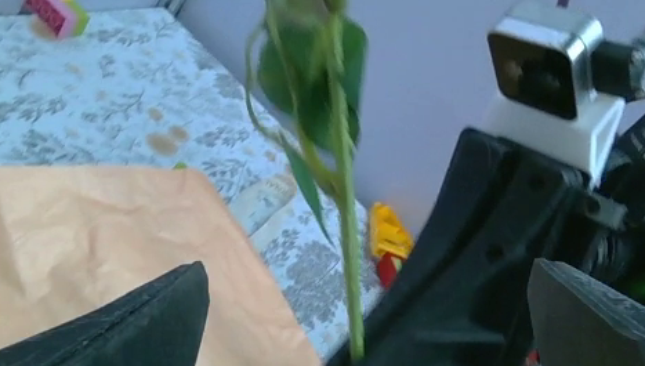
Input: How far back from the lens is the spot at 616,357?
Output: 90 mm.
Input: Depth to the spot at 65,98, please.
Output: 708 mm.
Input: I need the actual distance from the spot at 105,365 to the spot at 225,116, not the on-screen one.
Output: 799 mm.
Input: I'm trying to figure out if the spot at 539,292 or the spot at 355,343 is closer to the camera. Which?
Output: The spot at 539,292.
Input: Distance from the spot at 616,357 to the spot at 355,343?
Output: 135 mm.
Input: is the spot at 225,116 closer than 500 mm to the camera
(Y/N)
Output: N.
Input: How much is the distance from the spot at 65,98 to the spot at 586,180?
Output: 623 mm.
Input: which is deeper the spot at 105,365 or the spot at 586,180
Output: The spot at 586,180.
